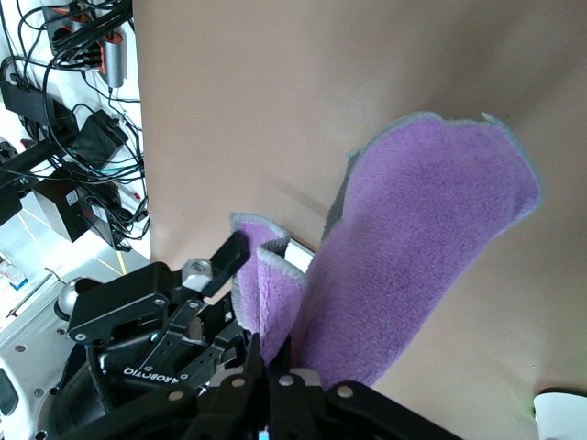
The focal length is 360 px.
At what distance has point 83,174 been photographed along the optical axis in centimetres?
88.2

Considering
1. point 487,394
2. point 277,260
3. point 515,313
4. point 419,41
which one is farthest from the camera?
point 487,394

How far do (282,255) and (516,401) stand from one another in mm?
836

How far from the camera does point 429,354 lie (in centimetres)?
78.4

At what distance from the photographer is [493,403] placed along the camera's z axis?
80.4 cm

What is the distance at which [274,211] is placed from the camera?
2.262ft

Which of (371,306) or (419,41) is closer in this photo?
(371,306)

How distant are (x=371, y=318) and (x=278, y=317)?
43mm

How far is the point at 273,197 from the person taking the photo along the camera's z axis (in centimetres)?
66.2

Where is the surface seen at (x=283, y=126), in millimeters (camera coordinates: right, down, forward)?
(-18, -144, 536)

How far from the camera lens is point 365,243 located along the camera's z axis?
176 millimetres

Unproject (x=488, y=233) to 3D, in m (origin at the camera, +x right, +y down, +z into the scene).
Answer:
(0.104, 0.006, 0.191)

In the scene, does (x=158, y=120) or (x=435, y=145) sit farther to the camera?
(x=158, y=120)

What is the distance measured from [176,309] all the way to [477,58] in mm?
369

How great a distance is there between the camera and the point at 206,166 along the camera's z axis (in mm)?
694

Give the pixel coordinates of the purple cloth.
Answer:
(413, 266)

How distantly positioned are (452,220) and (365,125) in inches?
12.21

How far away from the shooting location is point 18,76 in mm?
773
